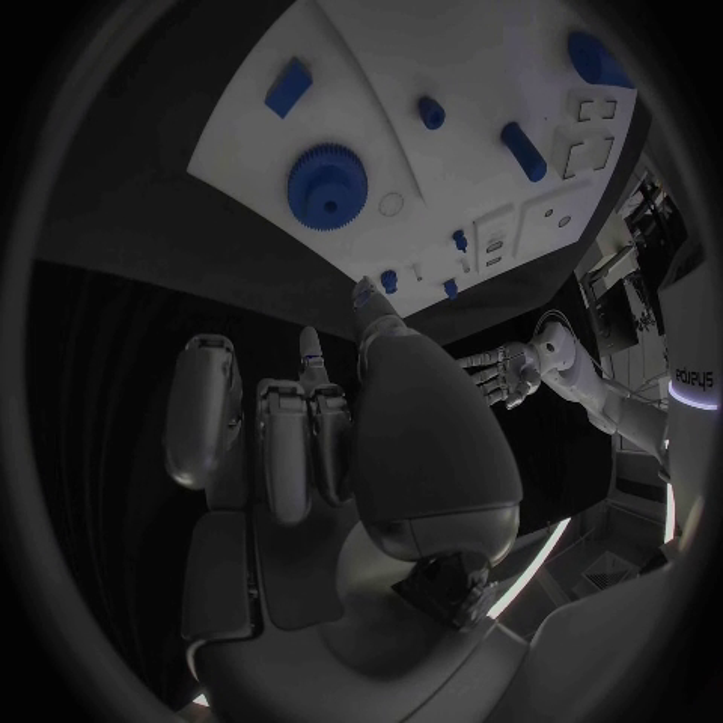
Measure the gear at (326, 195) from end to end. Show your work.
Real size ~ 5.5 cm
Edges: (326, 143), (326, 231)
Size in the image = 231 - 143 = 88 px
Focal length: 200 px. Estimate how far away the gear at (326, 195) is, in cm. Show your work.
Depth = focal length * real size / size in the image = 200 * 5.5 / 88 = 12.5 cm
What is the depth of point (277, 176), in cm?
12.0
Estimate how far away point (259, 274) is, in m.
0.213
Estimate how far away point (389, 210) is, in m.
0.169
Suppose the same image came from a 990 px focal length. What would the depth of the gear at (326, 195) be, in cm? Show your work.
Depth = focal length * real size / size in the image = 990 * 5.5 / 88 = 61.9 cm
